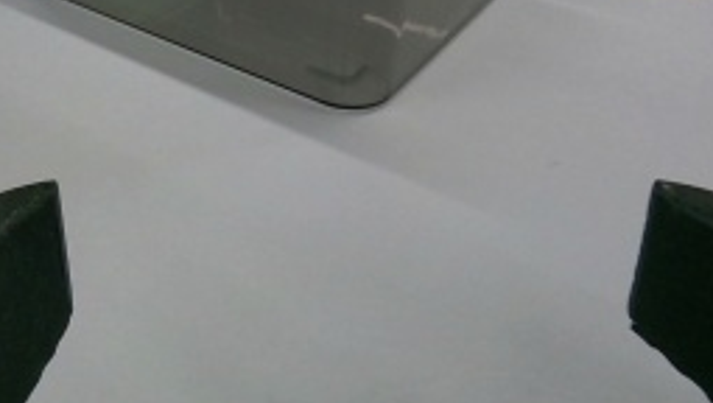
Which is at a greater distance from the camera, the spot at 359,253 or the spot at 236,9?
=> the spot at 236,9
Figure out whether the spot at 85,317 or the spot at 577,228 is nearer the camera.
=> the spot at 85,317
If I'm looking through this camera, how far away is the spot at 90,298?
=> 6.7 in
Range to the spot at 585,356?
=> 6.9 in
